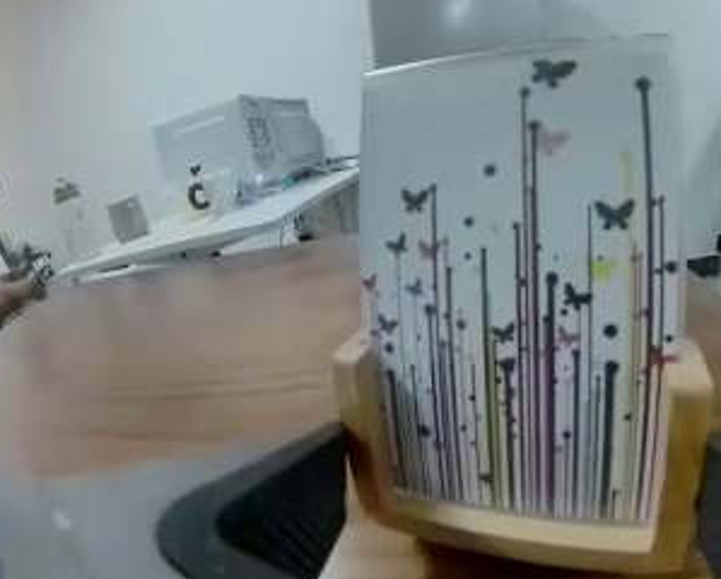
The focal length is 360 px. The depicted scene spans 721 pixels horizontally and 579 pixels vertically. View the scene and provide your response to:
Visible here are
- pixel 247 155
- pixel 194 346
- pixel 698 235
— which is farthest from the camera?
pixel 698 235

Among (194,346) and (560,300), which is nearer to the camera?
(560,300)

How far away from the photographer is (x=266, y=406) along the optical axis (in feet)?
0.775

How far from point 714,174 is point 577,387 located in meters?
1.912

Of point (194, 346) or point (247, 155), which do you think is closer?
point (194, 346)

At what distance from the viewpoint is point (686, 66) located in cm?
94.5

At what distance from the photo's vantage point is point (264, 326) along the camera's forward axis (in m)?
0.337

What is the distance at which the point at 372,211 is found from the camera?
0.356ft

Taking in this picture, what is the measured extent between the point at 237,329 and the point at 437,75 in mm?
302

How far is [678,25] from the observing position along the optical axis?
887 millimetres

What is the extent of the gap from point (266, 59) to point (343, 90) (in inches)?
15.83

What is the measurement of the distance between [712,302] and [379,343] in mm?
228

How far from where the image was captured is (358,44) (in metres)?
1.444

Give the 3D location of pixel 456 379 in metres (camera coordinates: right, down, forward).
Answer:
(0.025, 0.025, 0.098)

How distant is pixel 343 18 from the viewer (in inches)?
55.71

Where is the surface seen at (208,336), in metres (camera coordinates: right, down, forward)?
(-0.138, 0.042, 0.350)

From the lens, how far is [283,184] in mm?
1021
